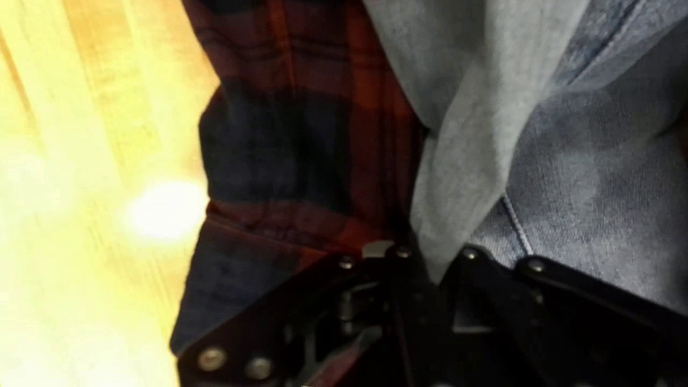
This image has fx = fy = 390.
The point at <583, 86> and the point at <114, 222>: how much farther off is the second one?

Roughly 46 millimetres

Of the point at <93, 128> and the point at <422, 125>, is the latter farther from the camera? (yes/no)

No

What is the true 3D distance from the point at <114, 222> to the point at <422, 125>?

Roughly 155 millimetres

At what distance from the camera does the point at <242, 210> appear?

Roughly 164 millimetres

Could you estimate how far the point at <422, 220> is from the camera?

Roughly 148 millimetres

